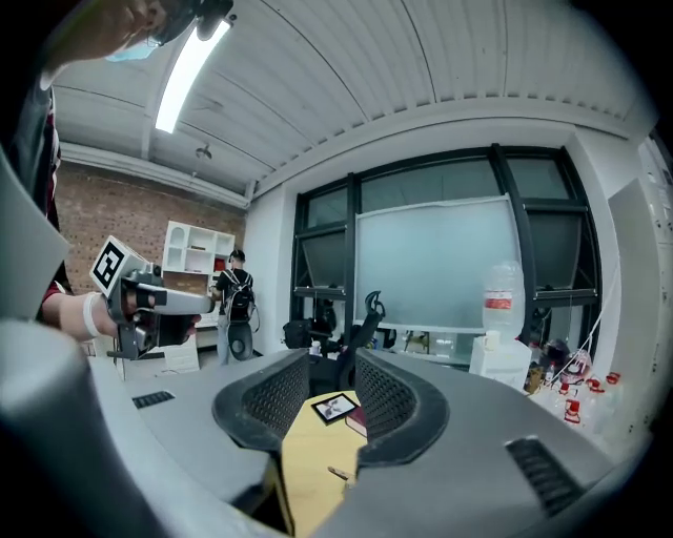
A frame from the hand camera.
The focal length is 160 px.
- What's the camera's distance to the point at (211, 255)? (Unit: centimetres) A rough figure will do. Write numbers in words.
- Two hundred centimetres
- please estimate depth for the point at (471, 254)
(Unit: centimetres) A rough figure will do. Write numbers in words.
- One hundred fifteen centimetres
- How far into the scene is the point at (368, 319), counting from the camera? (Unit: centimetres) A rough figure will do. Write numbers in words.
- One hundred twenty-one centimetres
